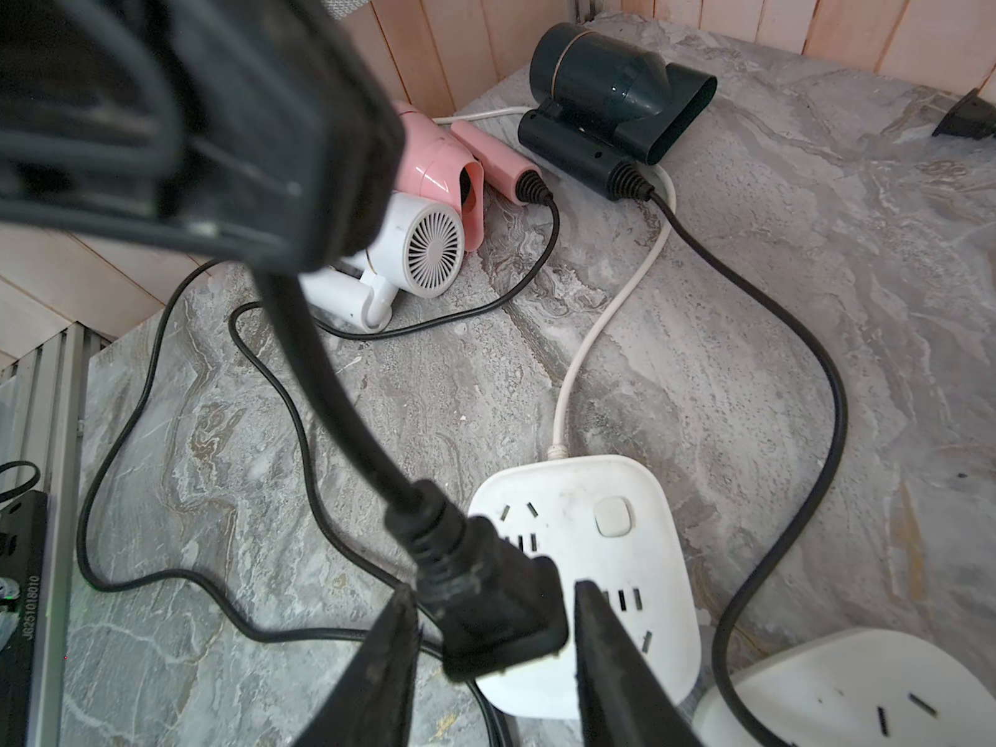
The arm's lateral step to align the jaws with the white square power strip at (612,517) is 5.0 centimeters right.
Measured from the camera, the white square power strip at (612,517) is 18.8 centimeters away.
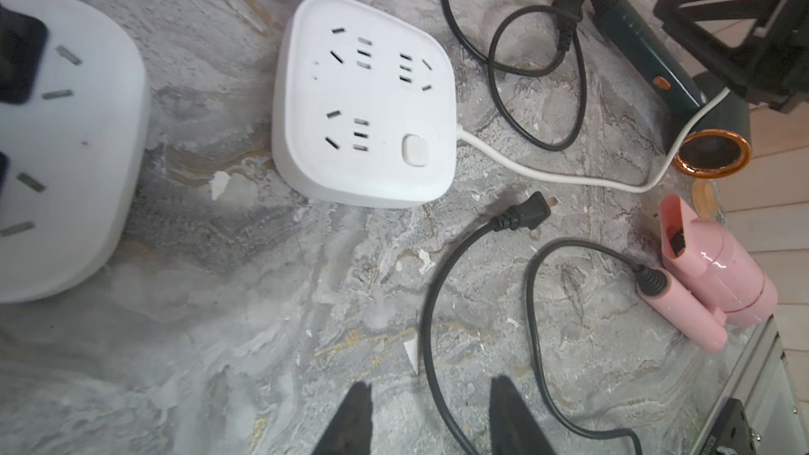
The arm's lateral step to align the jaws with the dark green dryer at (648,56) is 23.1 centimeters right.
Measured from the camera, the dark green dryer at (648,56) is 38.8 centimeters away.
